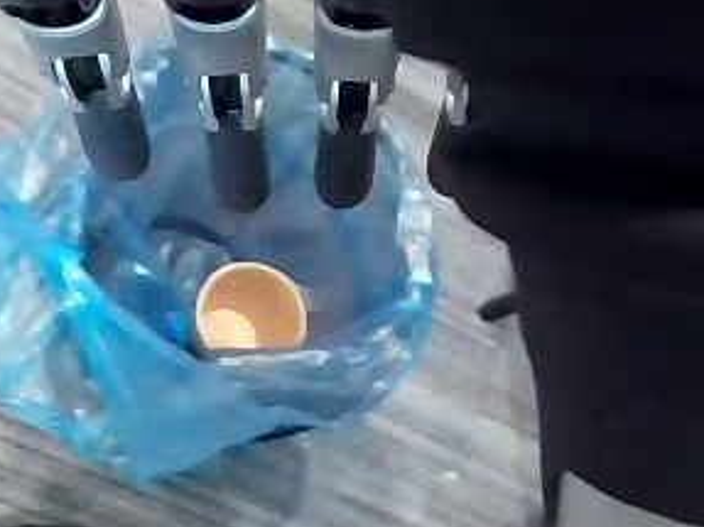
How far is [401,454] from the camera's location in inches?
24.55

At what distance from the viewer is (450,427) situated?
64.6 centimetres

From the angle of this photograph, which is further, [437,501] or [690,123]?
[437,501]

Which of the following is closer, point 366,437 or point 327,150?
point 327,150

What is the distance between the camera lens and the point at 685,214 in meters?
0.06

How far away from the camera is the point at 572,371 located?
3.09 inches

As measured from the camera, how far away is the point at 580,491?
9.1 cm

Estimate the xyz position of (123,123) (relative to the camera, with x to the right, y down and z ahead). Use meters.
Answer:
(-0.051, -0.031, 0.169)

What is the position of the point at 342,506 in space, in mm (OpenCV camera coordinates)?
(-8, 199, 596)

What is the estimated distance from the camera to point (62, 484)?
524 millimetres

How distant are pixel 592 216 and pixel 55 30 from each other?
0.10 metres

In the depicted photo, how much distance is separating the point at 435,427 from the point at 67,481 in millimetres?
298

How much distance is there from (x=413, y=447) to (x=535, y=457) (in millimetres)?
126

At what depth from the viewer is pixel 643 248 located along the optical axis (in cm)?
5.9

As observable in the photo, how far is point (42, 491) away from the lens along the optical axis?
1.702ft

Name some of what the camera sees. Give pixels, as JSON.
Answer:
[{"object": "tan paper cup", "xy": [248, 310]}]
